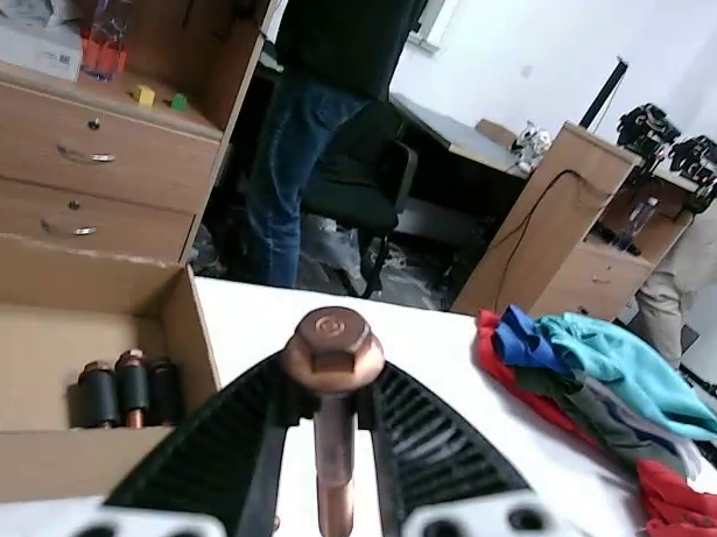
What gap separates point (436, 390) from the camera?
49.6 cm

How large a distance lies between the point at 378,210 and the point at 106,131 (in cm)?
115.4

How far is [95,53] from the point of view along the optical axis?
111.9 centimetres

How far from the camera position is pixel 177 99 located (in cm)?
118.5

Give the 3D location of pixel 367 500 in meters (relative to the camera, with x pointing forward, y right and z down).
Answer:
(0.350, 0.006, 0.154)

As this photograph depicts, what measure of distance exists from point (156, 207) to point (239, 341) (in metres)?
0.888

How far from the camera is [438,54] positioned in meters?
2.700

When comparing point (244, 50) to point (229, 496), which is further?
point (244, 50)

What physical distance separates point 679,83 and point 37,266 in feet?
11.580

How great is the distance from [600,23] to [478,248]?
4.561 ft

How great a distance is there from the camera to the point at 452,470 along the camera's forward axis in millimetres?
89

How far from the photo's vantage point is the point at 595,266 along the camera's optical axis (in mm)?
2140

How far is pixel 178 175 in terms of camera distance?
3.910ft

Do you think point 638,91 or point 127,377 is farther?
point 638,91

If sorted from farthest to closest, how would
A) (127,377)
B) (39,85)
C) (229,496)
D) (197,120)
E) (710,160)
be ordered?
1. (710,160)
2. (197,120)
3. (39,85)
4. (127,377)
5. (229,496)

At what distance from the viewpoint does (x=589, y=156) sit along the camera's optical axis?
79.15 inches

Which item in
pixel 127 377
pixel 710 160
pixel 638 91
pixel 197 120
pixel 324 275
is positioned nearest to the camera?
pixel 127 377

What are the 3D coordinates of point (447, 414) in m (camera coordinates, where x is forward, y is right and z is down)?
(0.105, 0.018, 0.029)

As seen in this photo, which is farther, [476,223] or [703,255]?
[476,223]

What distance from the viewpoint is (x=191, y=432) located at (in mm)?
97

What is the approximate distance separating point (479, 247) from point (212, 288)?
2.353m

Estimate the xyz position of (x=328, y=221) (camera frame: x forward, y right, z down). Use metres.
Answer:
(2.990, -0.173, -0.265)

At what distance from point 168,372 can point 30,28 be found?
99.9 cm
